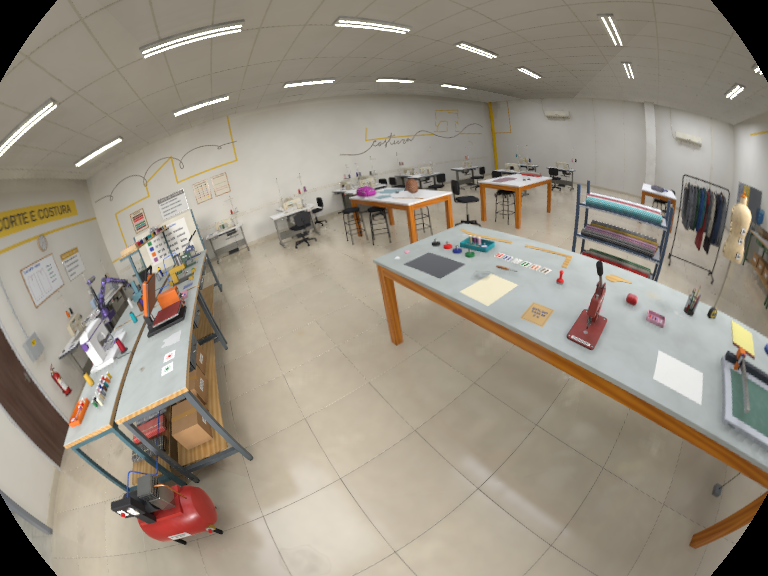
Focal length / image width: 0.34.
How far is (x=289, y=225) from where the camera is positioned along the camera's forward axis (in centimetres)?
694.2

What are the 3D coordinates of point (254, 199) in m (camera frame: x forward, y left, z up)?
(6.413, 3.603, 2.462)

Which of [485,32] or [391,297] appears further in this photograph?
[485,32]

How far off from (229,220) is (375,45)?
531.2 cm

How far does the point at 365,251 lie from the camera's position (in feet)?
15.262

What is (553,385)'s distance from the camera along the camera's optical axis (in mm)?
1639

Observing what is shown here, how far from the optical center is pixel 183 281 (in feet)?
8.535

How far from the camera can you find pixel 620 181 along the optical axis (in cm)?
669.6

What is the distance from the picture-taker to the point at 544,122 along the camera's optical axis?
8.292m

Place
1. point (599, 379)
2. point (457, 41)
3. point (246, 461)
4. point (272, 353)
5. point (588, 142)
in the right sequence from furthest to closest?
point (588, 142) → point (457, 41) → point (272, 353) → point (246, 461) → point (599, 379)

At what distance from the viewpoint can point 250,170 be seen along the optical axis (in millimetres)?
6050

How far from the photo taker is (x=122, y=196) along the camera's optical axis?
13.399 ft

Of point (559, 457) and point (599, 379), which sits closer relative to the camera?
point (599, 379)

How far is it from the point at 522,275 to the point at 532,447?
1.125 metres

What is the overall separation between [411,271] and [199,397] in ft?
6.561

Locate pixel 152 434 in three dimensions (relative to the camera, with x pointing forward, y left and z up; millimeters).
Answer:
(1357, 1969, -1246)

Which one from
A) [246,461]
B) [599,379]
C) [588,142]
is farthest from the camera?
[588,142]

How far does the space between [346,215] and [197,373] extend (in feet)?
21.185

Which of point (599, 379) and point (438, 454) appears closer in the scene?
point (599, 379)

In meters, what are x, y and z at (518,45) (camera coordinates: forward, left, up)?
(3.051, -2.618, 4.720)

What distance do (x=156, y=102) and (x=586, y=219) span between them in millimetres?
7078

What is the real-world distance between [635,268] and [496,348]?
2.349m

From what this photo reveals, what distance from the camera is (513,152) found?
10357mm
